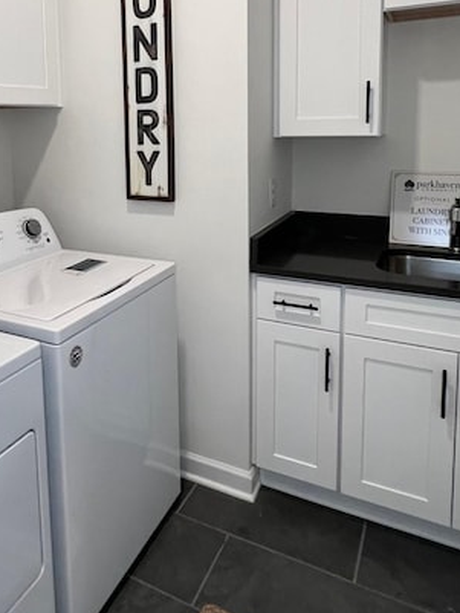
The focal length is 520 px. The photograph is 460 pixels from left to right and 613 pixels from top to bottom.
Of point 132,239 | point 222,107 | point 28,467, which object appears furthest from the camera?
point 132,239

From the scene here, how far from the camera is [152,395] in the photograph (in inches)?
70.6

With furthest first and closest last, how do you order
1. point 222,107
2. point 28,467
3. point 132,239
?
point 132,239 → point 222,107 → point 28,467

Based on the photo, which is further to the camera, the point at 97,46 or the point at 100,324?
the point at 97,46

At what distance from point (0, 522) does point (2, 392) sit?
0.28 meters

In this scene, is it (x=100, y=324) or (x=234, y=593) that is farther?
(x=234, y=593)

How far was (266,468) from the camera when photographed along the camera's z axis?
2.18 meters

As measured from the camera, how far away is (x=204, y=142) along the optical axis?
5.86ft

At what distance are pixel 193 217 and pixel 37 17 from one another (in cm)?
97

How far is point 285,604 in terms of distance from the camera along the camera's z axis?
71.1 inches

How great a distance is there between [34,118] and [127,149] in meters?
0.51

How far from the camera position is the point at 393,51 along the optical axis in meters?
2.07

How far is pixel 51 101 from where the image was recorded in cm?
183

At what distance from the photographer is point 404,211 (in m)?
2.22

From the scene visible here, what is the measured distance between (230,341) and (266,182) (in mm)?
617

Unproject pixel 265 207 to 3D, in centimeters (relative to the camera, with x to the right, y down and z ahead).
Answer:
(13, -40, 202)

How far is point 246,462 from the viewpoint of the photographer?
218 centimetres

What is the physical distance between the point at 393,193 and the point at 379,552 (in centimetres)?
126

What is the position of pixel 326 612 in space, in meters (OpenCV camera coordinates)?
(0.24, 0.82, 1.80)

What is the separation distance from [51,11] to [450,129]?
5.42ft

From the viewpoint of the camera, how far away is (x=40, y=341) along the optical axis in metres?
1.26

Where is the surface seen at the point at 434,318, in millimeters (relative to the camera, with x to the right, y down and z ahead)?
(612, 3, 1791)

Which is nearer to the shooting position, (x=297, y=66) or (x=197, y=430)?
(x=297, y=66)
